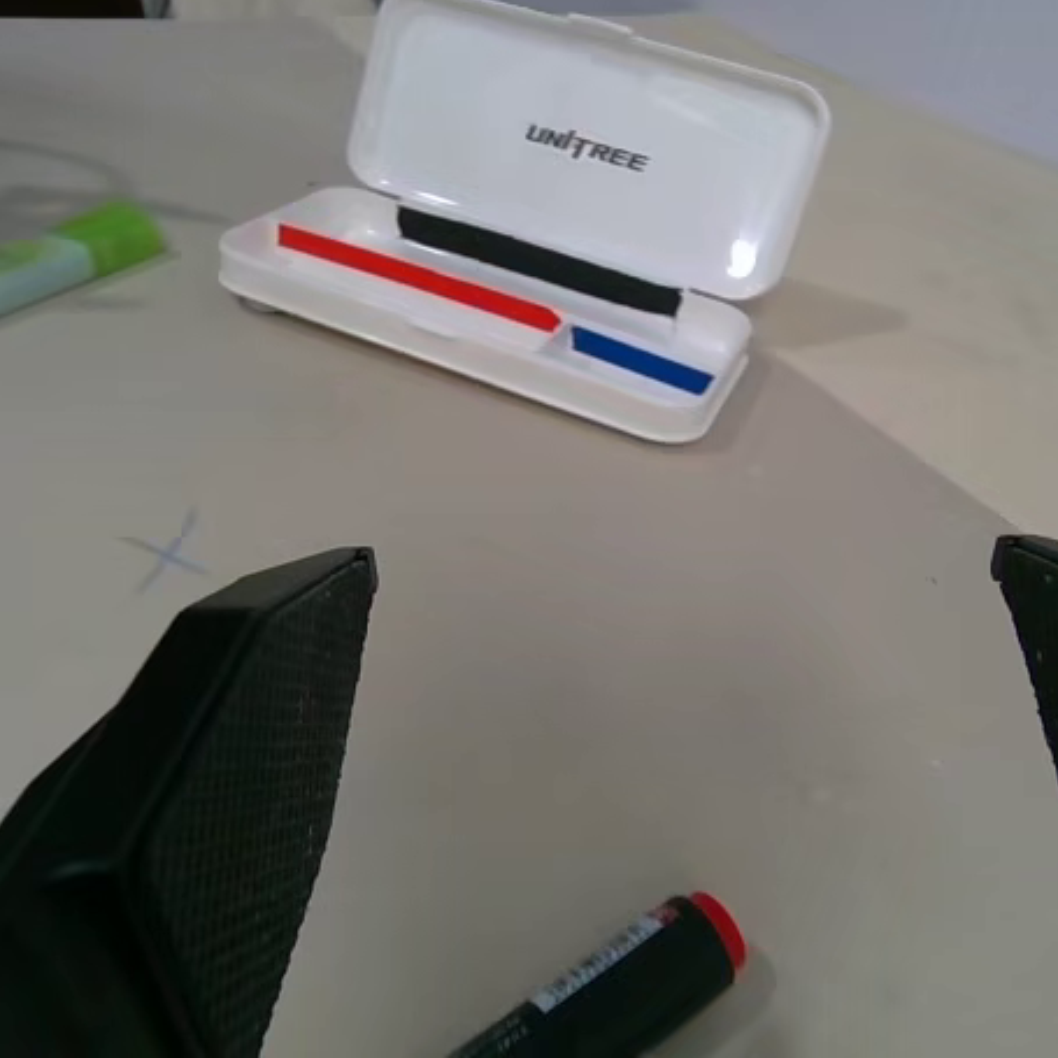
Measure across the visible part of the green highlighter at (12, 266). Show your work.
True size ≈ 2.3 cm
Edge pixels: (5, 245), (25, 302)
Size in the image = √((25 − 5)² + (302 − 245)²) = 60 px
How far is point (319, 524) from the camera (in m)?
0.263
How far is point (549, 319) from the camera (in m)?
0.350
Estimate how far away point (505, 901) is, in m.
0.191
